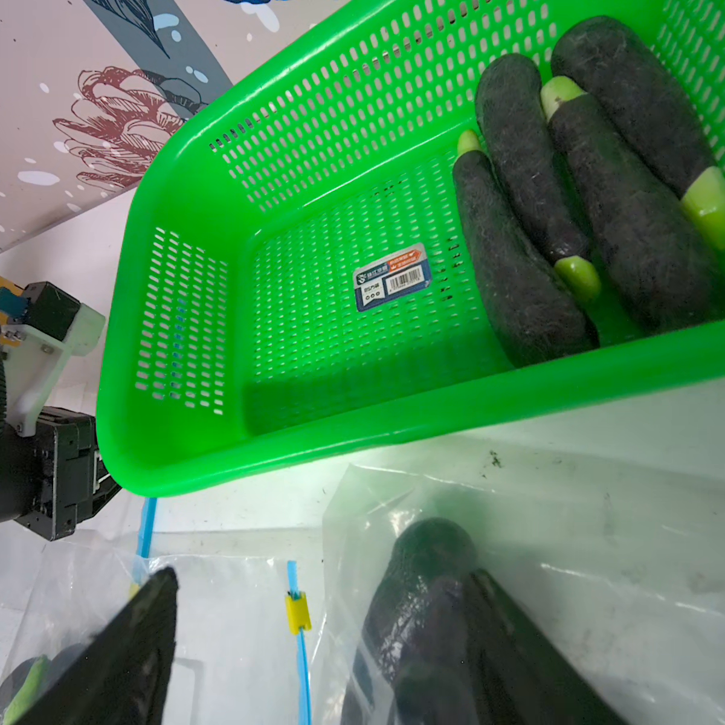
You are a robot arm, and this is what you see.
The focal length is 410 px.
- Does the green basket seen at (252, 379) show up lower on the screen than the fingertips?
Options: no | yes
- no
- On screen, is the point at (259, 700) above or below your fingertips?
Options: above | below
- below
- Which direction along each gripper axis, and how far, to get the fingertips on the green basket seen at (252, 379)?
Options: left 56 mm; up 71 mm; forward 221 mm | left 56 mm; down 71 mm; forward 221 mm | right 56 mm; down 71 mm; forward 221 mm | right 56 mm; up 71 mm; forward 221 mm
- left 56 mm; down 71 mm; forward 221 mm
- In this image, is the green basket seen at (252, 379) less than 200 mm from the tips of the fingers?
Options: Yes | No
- No
